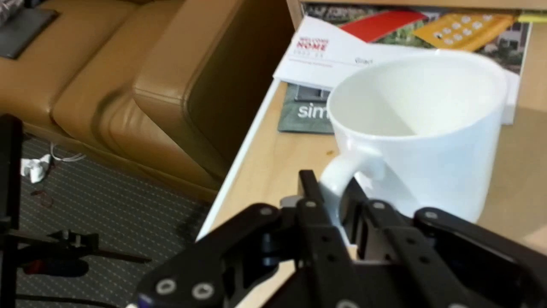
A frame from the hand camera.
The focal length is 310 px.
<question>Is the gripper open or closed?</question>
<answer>Closed on the mug's handle</answer>
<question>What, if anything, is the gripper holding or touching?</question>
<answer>The gripper is holding the white mug by its handle.</answer>
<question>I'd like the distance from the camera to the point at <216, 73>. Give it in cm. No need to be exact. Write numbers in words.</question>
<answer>forty centimetres</answer>
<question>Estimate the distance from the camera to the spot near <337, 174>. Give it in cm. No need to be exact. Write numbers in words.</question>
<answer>fifteen centimetres</answer>
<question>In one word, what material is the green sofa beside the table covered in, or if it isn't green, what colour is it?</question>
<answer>Brown</answer>
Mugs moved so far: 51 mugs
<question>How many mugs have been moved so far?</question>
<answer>51 mugs</answer>
